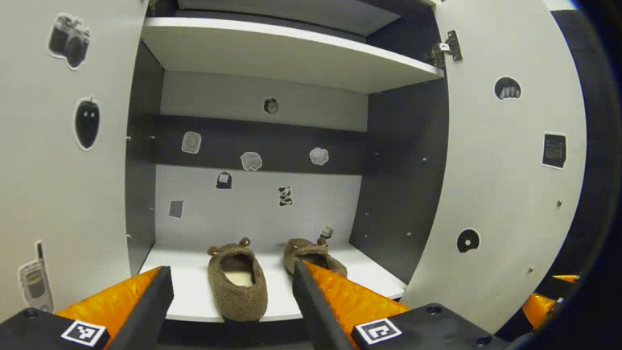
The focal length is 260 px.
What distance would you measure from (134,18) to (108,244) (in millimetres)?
280

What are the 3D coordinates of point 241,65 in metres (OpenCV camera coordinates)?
(-0.127, -0.247, 0.454)

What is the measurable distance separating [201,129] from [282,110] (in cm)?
19.3

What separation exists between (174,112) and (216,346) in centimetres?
59.6

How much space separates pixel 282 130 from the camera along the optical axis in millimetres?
580

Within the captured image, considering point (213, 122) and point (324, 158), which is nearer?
point (213, 122)

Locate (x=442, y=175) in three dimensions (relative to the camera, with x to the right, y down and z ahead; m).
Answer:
(0.237, 0.007, 0.414)

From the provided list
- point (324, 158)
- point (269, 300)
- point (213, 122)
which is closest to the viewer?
point (269, 300)

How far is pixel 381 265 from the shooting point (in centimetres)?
54.9

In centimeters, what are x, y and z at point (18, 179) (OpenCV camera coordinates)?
(-13.8, 0.8, 6.3)

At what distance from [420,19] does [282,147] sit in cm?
46.2

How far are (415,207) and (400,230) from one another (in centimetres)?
6.9

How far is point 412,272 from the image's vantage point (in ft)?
1.478

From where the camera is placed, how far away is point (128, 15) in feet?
0.524

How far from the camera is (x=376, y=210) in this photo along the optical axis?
60.3cm

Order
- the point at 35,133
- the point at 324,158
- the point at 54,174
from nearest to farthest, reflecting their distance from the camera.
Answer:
the point at 35,133 < the point at 54,174 < the point at 324,158

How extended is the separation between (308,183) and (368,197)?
159 mm

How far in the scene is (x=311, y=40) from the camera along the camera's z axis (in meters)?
0.334

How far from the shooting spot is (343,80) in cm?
54.1

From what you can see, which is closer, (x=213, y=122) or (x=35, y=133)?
(x=35, y=133)

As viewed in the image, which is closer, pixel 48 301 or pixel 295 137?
pixel 48 301

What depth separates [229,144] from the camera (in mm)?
540

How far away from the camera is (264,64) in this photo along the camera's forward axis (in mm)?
450
